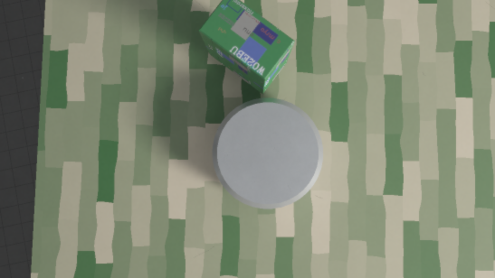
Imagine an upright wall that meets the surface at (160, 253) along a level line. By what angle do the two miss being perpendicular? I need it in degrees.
0 degrees

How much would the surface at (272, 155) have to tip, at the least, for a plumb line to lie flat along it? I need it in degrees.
90 degrees

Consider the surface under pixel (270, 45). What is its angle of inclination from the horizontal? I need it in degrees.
0 degrees

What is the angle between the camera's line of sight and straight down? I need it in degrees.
1 degree

